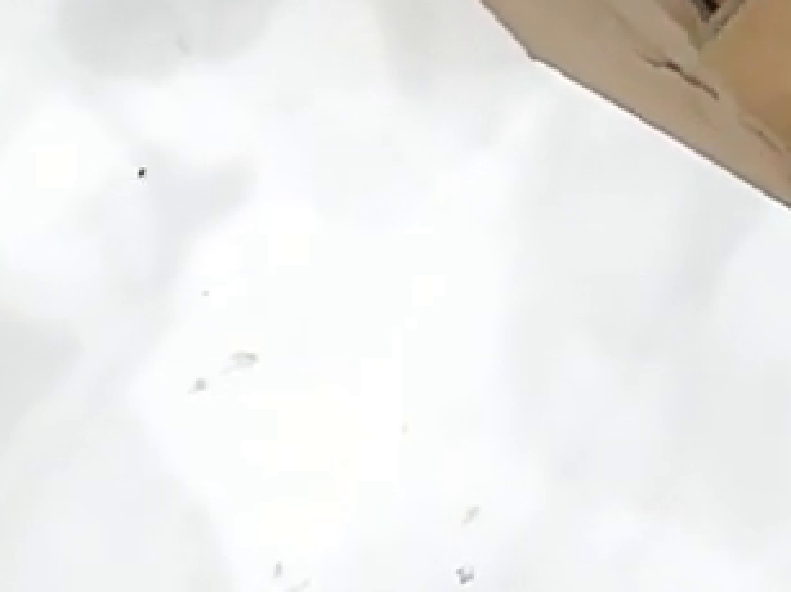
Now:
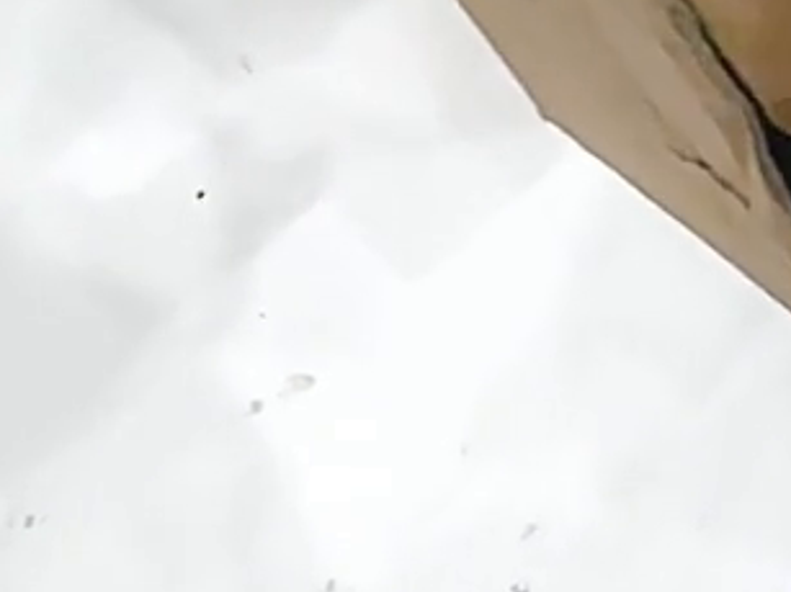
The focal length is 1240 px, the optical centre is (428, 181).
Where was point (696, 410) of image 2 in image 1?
[628, 391]
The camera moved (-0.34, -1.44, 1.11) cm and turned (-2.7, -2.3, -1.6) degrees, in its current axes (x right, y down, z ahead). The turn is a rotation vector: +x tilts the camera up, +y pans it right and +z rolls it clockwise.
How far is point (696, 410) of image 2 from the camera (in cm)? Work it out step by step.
In image 1: (628, 391)
Lens distortion: small
Corrected for the turn = (628, 391) rotated by (2.7, 2.3, 1.6) degrees = (673, 339)
Disparity in y = 339 - 410 = -71 px
Pixels from centre = 339 - 181 = 158 px
Depth = (focal length * move down - pixels from centre * move ahead) / disparity = (1240 * (-1.44) - 158 * 1.11) / (-71) = (-1785.6 - 175.38) / (-71) = -1960.98 / (-71) = 27.6 cm
